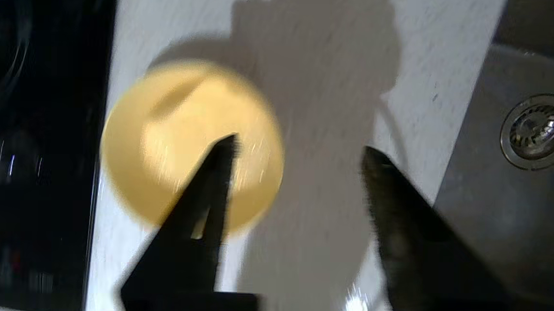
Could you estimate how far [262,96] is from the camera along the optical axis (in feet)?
0.861

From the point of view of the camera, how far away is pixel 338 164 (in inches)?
10.89

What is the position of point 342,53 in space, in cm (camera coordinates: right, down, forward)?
(5.3, -8.3, 25.9)

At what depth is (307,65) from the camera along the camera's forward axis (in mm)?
260

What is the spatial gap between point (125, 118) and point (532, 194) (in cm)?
63.1

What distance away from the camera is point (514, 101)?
1.645 ft

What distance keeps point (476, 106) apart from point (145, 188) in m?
0.504

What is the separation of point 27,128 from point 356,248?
0.304m

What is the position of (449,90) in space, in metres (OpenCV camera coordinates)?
(0.145, -0.055, 0.268)

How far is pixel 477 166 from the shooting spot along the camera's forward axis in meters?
0.526

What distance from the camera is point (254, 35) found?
9.99 inches

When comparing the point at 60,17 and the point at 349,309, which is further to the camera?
the point at 349,309

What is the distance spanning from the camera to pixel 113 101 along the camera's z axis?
0.844 feet

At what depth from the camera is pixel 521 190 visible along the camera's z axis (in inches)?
21.05

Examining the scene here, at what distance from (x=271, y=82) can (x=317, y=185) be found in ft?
0.321

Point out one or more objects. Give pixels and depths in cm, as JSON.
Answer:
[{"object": "blurred yellow bowl", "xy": [190, 143], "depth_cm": 26.2}]
